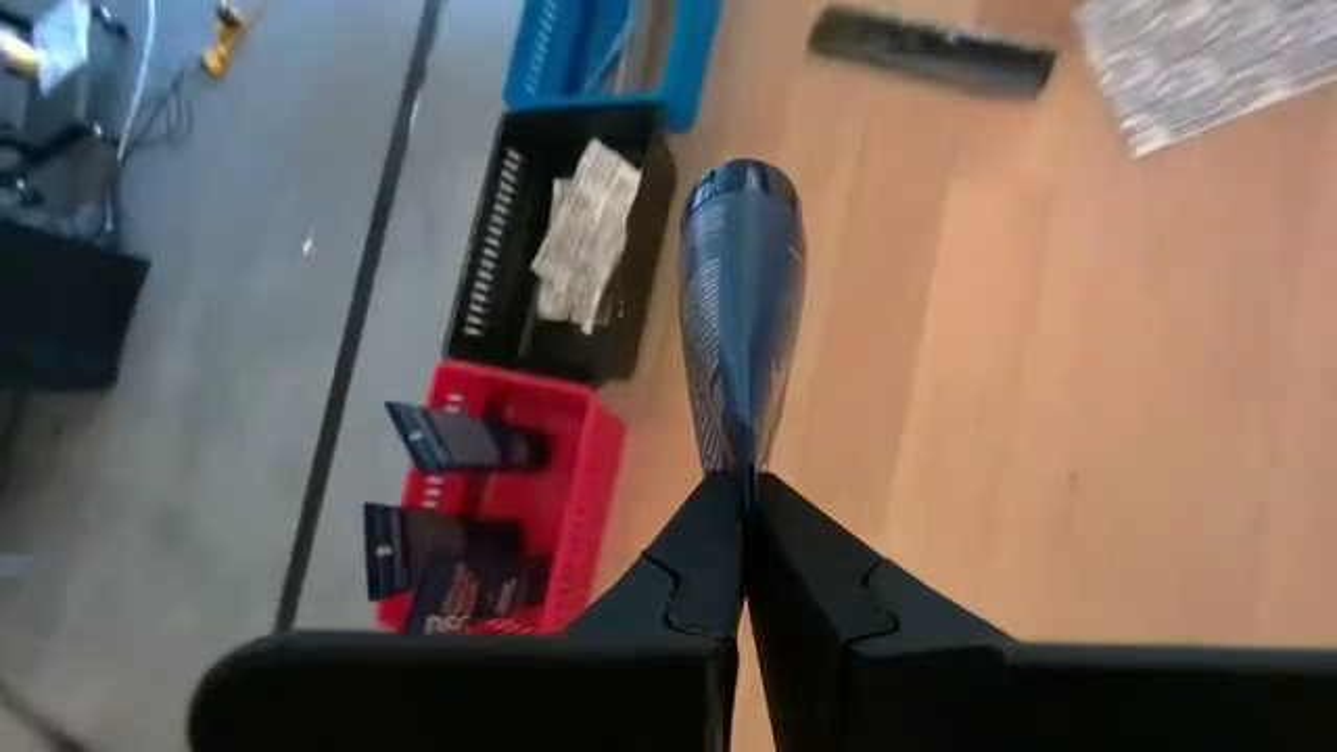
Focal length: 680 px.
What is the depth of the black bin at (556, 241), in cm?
41.2
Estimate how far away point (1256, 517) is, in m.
0.261
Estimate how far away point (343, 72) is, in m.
1.957
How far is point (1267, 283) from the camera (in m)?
0.272
